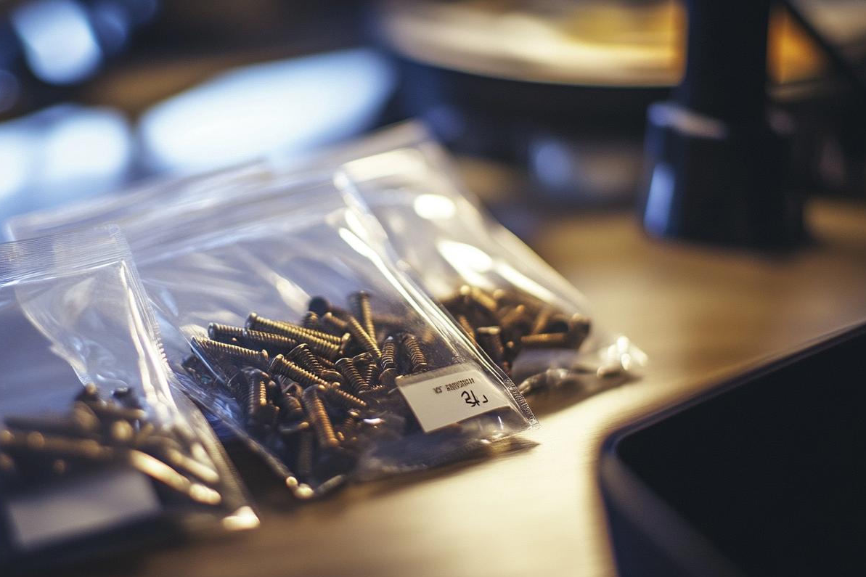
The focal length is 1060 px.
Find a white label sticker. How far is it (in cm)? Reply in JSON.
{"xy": [451, 395], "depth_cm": 26.3}
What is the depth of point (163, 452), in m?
0.239
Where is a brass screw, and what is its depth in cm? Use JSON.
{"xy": [298, 335], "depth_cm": 27.7}
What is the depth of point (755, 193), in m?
0.357
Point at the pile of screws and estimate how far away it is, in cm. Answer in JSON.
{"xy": [316, 381], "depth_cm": 26.6}
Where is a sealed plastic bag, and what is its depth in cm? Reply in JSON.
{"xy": [317, 339], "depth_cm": 27.7}
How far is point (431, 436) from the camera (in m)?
0.259
